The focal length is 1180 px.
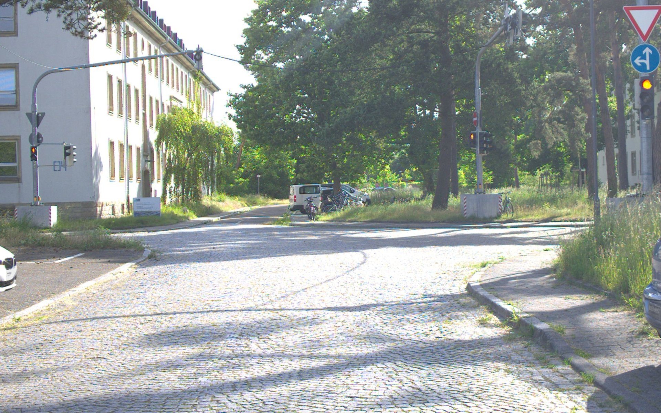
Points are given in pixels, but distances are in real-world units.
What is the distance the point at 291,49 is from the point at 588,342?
2222 inches

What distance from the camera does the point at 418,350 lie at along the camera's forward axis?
11198mm

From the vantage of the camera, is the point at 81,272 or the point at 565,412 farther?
the point at 81,272

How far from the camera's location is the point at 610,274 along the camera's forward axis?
50.1 feet

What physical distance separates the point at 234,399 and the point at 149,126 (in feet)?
209

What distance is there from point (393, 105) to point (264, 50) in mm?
17630

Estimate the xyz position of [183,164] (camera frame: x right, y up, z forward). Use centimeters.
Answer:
(-934, 244, 7598)

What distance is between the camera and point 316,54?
2549 inches

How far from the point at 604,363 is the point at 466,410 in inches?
103

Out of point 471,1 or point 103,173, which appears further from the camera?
point 103,173

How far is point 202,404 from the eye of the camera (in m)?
8.32

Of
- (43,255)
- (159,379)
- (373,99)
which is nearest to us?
(159,379)

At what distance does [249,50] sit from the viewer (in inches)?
2601

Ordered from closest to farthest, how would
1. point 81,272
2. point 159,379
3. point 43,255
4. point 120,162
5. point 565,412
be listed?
point 565,412 → point 159,379 → point 81,272 → point 43,255 → point 120,162

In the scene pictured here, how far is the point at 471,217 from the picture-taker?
45.3 meters

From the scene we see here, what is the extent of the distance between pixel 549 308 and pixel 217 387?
576cm

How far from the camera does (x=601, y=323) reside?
1221 cm

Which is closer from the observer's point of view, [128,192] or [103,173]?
[103,173]

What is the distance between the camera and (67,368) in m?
10.6

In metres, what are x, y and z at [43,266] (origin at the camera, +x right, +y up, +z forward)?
(-5.76, -1.29, 23.82)

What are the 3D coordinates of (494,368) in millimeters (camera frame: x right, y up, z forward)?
(1417, -1401, 10024)

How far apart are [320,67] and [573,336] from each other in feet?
176

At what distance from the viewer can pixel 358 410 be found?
807 centimetres
